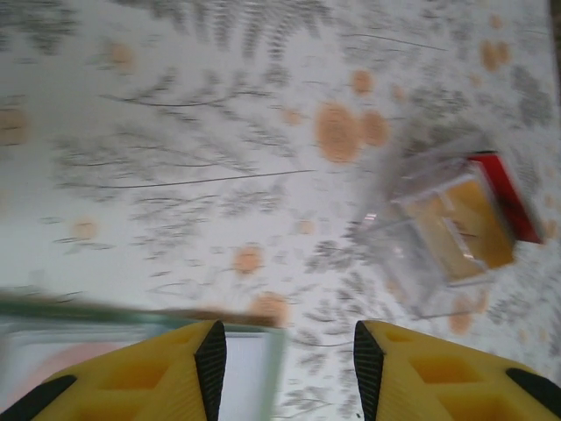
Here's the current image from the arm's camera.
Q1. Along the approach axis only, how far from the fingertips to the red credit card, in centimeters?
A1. 15.8 centimetres

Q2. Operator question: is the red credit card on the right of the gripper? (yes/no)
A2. yes

